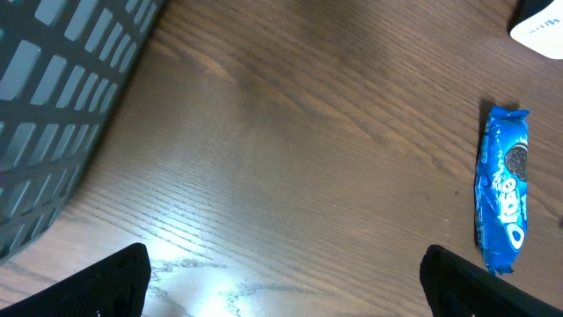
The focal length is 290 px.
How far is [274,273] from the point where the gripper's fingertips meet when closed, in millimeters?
233

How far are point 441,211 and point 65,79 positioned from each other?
0.386m

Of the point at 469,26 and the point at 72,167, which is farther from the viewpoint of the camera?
the point at 469,26

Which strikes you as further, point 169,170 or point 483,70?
point 483,70

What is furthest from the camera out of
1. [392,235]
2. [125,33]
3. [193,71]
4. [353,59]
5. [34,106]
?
[392,235]

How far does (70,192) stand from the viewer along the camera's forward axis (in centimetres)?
26.1

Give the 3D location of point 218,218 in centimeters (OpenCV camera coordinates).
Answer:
(-6.7, 6.1, 29.5)

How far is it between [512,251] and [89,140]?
18.69 inches

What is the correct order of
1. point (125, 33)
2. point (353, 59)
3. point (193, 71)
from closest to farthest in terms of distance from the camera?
point (125, 33)
point (193, 71)
point (353, 59)

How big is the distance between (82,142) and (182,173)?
8.8 cm

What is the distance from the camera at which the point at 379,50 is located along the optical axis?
317 mm

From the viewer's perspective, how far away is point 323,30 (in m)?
0.304

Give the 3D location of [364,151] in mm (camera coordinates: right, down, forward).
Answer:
(91, -8, 322)

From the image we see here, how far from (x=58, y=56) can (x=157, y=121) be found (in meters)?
0.125

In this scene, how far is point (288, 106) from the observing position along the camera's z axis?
0.302 m

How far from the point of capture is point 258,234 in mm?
304

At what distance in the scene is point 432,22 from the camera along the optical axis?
32.8 centimetres

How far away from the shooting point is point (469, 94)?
1.129 feet

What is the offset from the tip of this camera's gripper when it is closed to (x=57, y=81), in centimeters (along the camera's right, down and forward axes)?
(-12.9, -7.9, 6.7)

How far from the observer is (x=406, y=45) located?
32.4 cm

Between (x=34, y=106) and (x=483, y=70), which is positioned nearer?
(x=34, y=106)

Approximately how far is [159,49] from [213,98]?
0.221ft

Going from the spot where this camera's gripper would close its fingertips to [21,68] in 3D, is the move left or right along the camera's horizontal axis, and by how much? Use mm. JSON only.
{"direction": "left", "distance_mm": 122}

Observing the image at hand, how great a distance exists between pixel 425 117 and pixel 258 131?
0.648 ft

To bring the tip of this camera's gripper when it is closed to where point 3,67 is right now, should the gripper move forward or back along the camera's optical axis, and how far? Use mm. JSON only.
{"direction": "forward", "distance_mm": 27}

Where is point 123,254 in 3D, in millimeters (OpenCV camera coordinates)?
(-48, 29, 86)

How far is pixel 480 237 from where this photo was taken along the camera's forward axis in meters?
0.354
